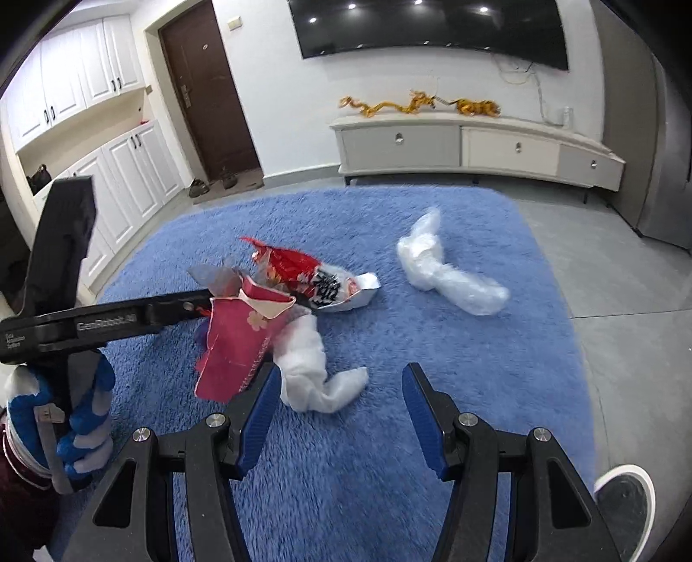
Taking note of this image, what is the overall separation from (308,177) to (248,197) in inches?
18.07

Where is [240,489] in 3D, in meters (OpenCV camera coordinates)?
(-0.056, 0.104, 0.112)

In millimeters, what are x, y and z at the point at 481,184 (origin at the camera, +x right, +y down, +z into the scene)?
(795, -661, 1256)

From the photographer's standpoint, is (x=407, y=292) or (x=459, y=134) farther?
(x=459, y=134)

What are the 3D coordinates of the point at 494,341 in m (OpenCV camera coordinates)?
(0.095, 0.025, 0.145)

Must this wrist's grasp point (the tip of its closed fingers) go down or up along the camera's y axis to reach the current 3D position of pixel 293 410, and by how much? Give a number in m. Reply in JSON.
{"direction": "down", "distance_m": 0.023}

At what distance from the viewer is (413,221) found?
0.807 feet

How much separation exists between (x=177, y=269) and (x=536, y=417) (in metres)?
0.37

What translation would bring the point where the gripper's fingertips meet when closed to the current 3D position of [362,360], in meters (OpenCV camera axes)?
(0.011, -0.001, 0.028)

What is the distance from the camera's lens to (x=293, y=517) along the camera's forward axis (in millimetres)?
99

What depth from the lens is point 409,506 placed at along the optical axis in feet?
0.31

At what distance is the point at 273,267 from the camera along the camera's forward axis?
0.16m

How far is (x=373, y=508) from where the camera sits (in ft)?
0.32

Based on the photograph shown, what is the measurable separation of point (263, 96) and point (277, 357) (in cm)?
172.7

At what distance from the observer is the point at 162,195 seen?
1.90 meters

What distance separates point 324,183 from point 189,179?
5.110 feet

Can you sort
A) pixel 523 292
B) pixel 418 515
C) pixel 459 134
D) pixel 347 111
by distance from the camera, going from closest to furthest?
1. pixel 418 515
2. pixel 523 292
3. pixel 459 134
4. pixel 347 111

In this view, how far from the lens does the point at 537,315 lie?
14.7 cm

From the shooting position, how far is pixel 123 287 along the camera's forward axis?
0.30 metres

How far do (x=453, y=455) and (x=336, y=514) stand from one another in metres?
0.08

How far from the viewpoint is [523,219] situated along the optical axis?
222 millimetres

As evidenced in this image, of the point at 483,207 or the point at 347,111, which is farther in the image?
the point at 347,111

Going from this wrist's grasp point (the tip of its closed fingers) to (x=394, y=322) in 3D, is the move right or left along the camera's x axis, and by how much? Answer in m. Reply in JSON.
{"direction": "right", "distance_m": 0.033}

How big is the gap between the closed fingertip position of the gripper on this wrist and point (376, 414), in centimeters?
3.0

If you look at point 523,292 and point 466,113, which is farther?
point 466,113

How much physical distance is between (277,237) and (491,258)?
0.21 meters

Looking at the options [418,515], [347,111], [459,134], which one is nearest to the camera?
[418,515]
